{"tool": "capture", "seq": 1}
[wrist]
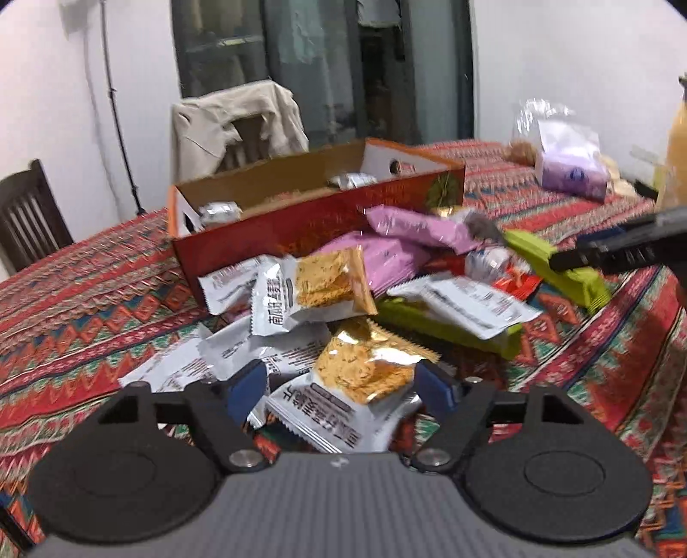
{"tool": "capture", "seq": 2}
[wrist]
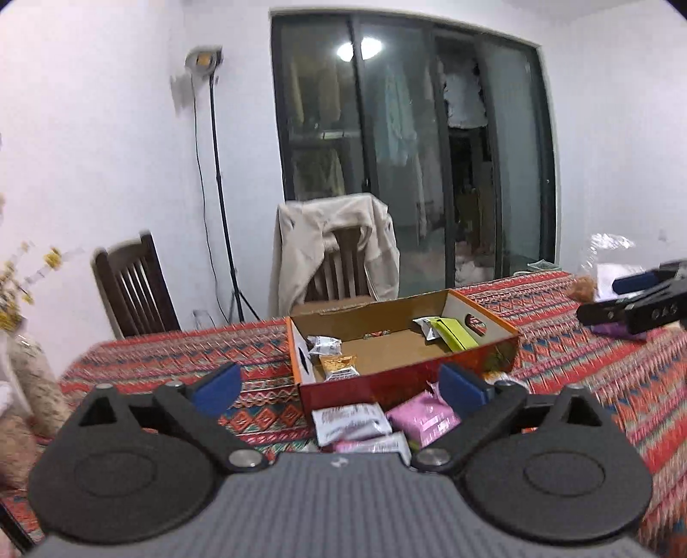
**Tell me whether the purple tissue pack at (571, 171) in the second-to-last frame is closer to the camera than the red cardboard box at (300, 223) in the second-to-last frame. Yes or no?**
no

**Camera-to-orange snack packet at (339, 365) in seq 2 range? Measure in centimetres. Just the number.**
50.2

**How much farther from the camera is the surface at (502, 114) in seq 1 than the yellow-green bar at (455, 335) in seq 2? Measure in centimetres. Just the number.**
173.8

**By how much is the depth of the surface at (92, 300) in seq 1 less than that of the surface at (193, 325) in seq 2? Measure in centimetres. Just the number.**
118.4

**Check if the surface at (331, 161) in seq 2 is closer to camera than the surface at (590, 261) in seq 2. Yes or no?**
no

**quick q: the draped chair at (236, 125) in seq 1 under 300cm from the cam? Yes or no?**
yes

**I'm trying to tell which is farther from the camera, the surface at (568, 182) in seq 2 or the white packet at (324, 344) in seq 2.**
surface at (568, 182) in seq 2

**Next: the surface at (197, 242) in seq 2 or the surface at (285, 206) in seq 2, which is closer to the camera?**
surface at (285, 206) in seq 2

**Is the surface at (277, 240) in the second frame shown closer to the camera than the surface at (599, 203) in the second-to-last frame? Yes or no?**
no

